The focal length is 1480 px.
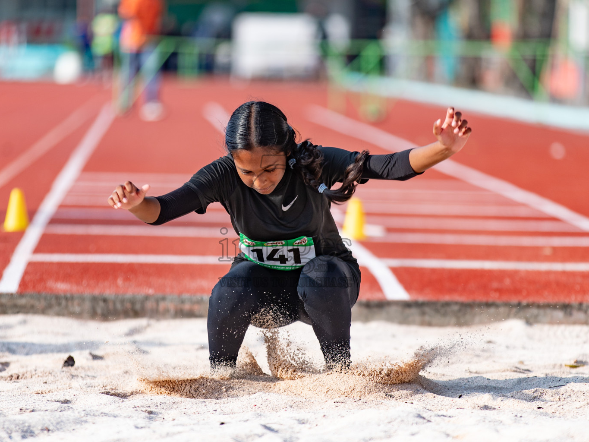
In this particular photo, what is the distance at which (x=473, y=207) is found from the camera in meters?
16.4

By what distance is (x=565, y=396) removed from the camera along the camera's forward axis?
6.10 m

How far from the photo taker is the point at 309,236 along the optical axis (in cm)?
640

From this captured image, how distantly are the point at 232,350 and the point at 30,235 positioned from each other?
6.36 meters

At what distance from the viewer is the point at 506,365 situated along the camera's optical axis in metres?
7.33

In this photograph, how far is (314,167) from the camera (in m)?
6.03

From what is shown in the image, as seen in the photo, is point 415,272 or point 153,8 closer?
point 415,272

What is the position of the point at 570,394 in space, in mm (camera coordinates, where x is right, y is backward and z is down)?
(1139, -6132, 717)

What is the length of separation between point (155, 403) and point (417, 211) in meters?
10.2

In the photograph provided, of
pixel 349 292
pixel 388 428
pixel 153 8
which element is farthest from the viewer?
pixel 153 8

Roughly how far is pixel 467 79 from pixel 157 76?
21.1m

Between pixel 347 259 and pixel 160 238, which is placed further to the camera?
pixel 160 238

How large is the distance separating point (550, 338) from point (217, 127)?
75.8 ft

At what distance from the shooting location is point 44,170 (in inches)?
784

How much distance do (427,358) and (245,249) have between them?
39.3 inches

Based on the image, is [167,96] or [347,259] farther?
[167,96]

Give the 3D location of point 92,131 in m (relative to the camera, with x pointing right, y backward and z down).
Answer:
(-3.91, -28.66, -1.74)

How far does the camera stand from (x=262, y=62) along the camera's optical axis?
69.9 m

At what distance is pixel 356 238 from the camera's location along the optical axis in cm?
1288

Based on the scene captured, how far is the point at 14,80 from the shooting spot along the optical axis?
6118 centimetres

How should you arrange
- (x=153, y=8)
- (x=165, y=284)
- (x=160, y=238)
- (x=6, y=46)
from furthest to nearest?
1. (x=6, y=46)
2. (x=153, y=8)
3. (x=160, y=238)
4. (x=165, y=284)

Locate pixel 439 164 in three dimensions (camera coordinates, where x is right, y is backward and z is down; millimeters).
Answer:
(2274, -23202, -881)

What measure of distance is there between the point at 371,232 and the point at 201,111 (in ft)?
84.4
